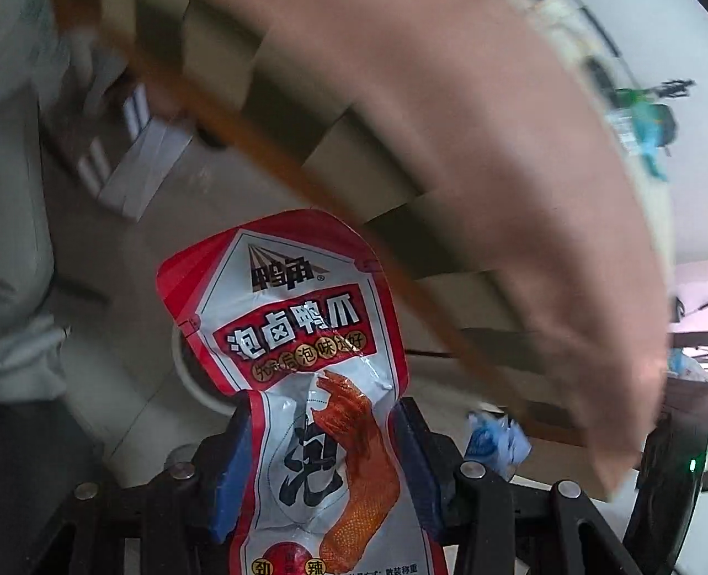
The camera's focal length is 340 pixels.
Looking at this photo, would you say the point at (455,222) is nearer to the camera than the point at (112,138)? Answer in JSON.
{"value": true}
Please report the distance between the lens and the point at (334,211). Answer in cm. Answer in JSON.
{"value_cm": 29.6}
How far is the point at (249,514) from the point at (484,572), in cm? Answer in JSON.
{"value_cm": 7.1}
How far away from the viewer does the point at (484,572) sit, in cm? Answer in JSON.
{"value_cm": 4.2}
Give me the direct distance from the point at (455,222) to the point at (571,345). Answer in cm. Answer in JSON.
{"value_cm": 14.3}
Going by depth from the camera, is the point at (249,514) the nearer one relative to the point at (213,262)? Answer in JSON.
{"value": true}
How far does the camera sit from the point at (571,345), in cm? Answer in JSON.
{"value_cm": 23.1}
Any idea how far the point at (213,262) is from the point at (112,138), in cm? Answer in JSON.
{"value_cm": 87.5}
